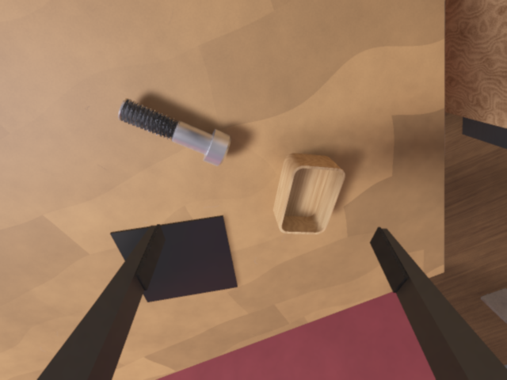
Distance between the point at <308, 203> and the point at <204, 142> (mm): 114
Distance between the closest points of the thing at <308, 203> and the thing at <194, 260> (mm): 48
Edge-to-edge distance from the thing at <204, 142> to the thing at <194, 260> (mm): 58
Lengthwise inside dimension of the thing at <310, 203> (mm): 61
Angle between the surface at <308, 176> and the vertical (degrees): 90
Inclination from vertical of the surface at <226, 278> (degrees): 90
